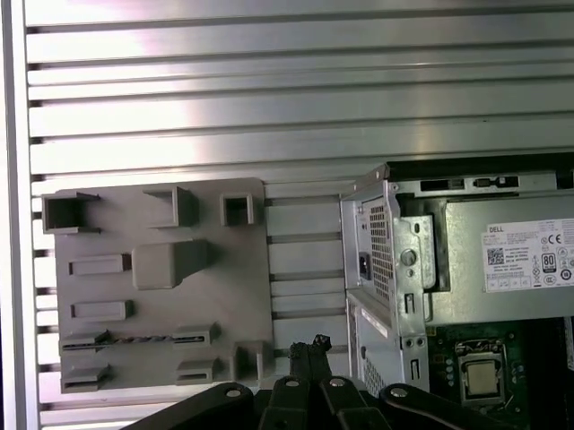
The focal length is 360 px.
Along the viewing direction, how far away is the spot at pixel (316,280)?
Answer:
0.375 m.
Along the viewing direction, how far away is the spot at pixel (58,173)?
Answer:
0.373 m.
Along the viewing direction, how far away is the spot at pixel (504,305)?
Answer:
0.220 m.
